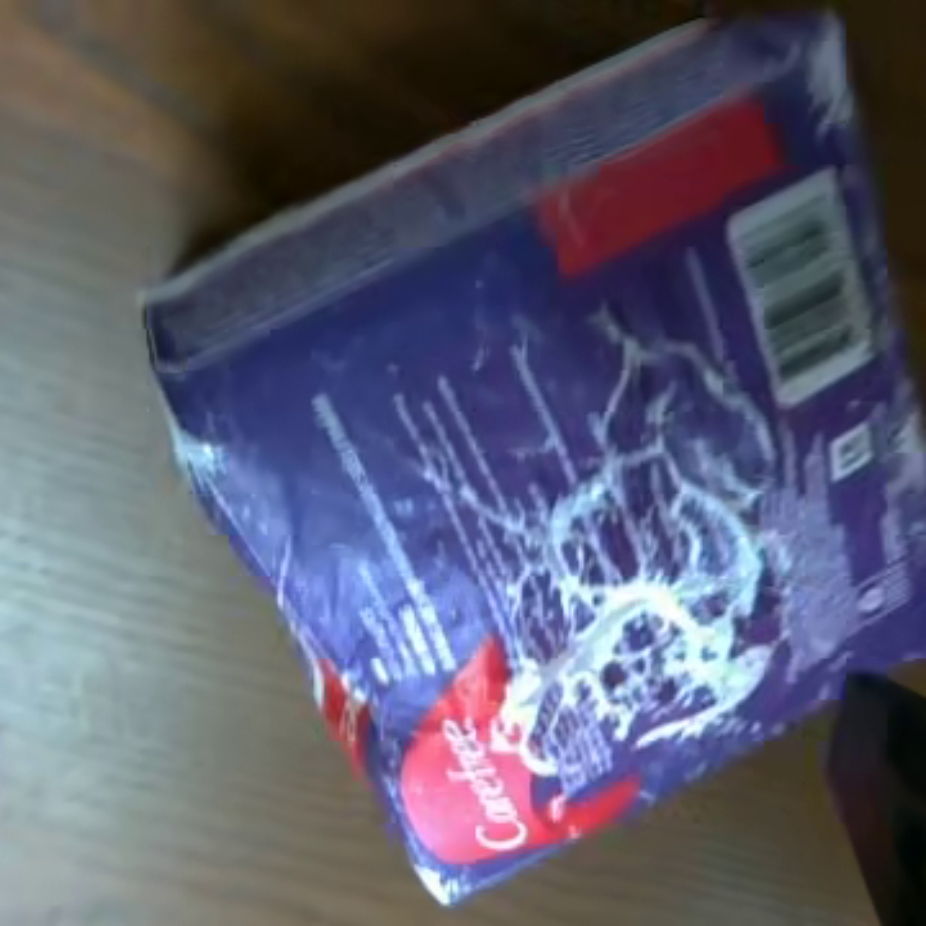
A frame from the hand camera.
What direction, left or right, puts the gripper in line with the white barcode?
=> Right
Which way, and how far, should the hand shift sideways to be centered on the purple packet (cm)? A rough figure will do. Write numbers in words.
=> Right by three centimetres
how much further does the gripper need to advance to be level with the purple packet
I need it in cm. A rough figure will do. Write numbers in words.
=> Five centimetres
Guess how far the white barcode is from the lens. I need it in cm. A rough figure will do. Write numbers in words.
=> Thirteen centimetres
